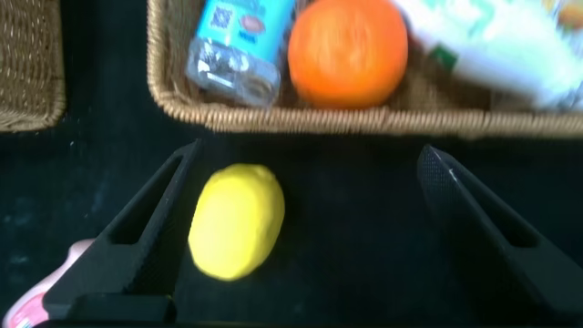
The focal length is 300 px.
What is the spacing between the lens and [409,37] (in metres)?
0.187

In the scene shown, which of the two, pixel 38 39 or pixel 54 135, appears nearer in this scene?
pixel 38 39

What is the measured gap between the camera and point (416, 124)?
0.531 ft

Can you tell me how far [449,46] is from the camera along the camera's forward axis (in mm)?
170

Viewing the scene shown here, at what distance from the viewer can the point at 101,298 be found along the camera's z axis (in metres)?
0.064

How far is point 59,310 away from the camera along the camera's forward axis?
2.53 inches

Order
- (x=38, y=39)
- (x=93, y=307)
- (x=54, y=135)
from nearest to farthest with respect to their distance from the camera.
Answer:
(x=93, y=307) < (x=38, y=39) < (x=54, y=135)

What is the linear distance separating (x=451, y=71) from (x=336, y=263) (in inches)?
6.23

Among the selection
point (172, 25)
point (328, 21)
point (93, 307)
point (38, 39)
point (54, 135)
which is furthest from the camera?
point (54, 135)

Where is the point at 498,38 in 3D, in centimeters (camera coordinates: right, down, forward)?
(11.1, -6.8, 15.5)

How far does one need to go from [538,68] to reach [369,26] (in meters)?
0.092

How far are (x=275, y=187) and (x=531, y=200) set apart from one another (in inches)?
7.77

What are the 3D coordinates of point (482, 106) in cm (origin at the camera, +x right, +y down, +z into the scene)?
(14.7, -4.6, 22.4)

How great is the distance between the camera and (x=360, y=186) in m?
0.229

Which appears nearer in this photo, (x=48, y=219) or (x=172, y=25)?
(x=172, y=25)

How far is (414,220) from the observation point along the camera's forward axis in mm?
229

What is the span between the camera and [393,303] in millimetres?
234

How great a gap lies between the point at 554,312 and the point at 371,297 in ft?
0.612

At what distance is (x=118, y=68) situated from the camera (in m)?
0.232

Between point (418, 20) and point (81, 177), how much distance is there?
27.1 cm

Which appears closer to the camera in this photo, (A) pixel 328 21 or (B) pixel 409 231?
(A) pixel 328 21

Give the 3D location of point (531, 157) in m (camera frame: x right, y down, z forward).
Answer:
(0.185, -0.007, 0.224)

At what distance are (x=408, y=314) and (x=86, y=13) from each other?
349mm
